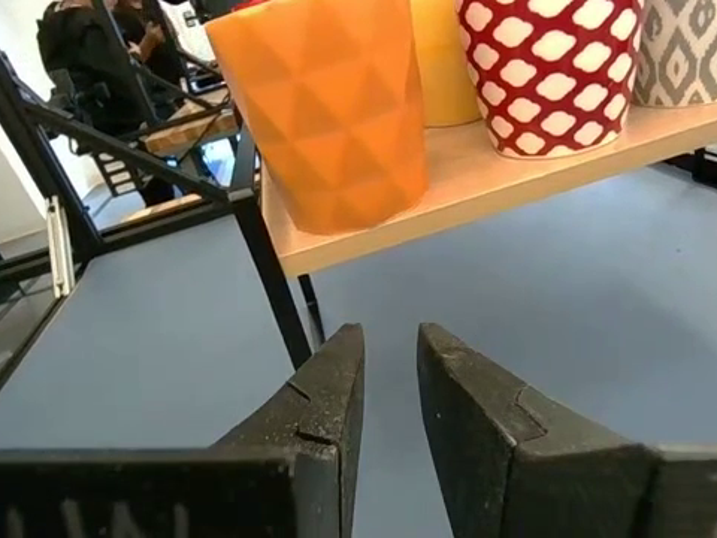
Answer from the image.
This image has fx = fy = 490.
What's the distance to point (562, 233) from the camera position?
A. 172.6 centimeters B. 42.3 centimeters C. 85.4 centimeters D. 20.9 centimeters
B

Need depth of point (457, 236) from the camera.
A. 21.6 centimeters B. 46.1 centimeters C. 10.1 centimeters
B

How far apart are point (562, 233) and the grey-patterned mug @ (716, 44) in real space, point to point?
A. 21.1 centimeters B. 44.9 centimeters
A

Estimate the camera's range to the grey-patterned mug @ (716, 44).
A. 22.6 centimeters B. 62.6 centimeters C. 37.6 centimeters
A

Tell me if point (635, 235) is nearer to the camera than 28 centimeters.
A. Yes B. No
B

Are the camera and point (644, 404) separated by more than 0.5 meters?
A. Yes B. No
B

